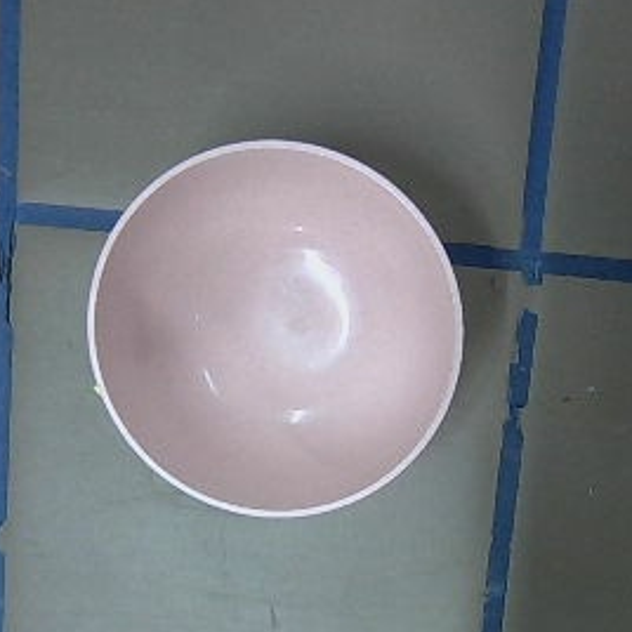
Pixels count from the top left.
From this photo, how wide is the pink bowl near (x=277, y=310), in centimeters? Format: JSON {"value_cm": 14.9}
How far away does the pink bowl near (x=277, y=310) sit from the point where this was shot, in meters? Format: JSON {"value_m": 0.492}
